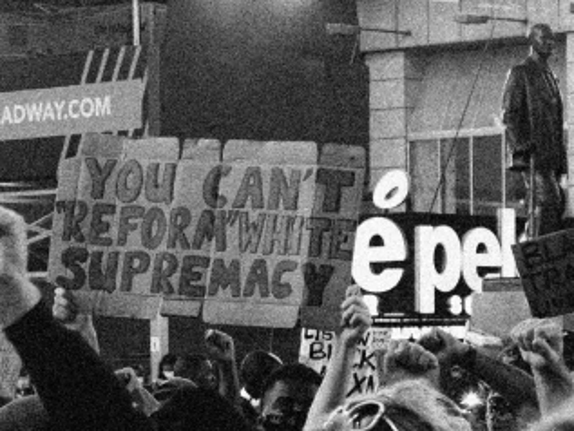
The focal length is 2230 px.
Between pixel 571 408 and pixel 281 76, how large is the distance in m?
36.7

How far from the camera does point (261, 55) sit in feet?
123

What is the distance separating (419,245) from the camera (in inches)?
1046

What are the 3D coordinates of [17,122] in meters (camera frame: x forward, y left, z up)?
(32.76, 3.97, 1.38)

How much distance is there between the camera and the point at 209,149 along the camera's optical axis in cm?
850

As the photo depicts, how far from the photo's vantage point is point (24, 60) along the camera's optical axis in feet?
110

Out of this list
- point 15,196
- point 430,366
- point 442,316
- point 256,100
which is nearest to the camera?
point 430,366

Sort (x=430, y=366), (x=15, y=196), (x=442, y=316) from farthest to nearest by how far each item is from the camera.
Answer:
(x=15, y=196) > (x=442, y=316) > (x=430, y=366)

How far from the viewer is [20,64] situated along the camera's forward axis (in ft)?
109

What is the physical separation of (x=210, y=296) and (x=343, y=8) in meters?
32.8

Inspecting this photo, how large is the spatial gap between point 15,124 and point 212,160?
24584 millimetres

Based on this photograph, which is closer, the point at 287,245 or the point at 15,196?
the point at 287,245

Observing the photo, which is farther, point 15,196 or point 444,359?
point 15,196

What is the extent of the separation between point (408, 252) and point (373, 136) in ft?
48.2

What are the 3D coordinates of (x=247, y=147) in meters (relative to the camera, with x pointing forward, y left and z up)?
(8.84, 0.16, 0.27)

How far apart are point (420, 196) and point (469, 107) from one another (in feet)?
5.94

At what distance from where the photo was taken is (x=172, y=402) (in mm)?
4741

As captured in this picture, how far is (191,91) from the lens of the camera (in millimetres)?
35297

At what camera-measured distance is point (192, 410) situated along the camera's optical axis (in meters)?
4.71

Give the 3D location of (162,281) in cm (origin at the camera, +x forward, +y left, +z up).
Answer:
(823, 46, -24)

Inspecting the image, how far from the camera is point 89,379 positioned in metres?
3.19

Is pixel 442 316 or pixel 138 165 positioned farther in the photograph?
pixel 442 316

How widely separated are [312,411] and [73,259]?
151cm
